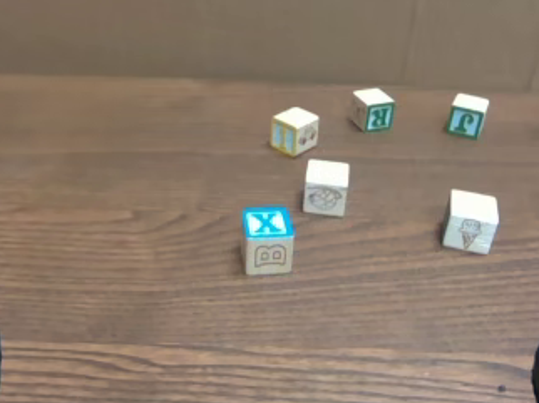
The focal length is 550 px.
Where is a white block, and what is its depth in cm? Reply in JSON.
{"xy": [325, 173], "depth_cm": 39.9}
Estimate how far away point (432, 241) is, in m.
0.381
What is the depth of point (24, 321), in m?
0.309
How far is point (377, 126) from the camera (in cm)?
51.5
